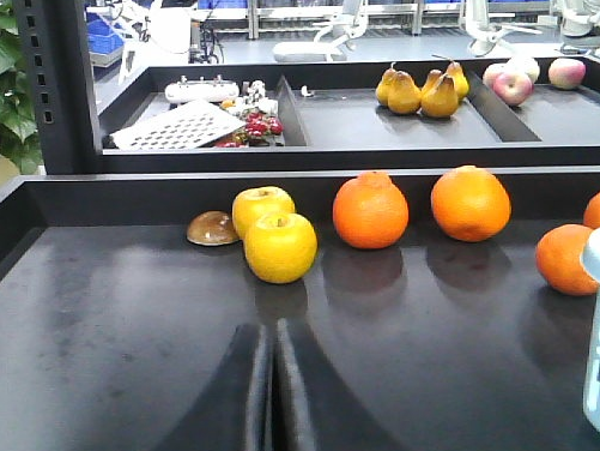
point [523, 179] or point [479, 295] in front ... point [479, 295]
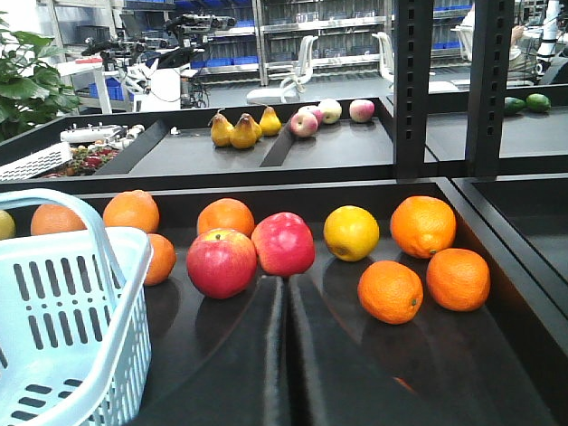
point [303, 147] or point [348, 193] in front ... point [348, 193]
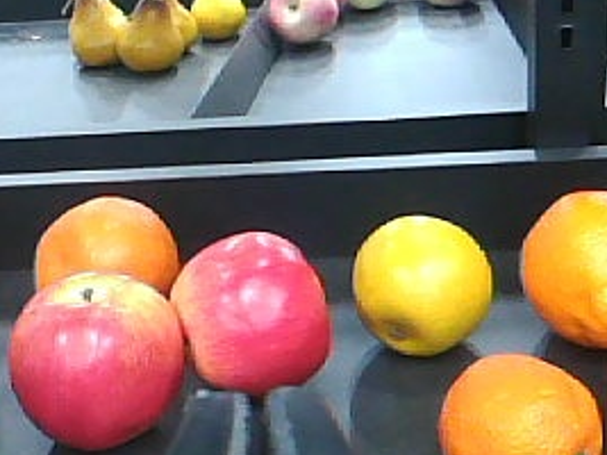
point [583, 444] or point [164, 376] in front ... point [583, 444]
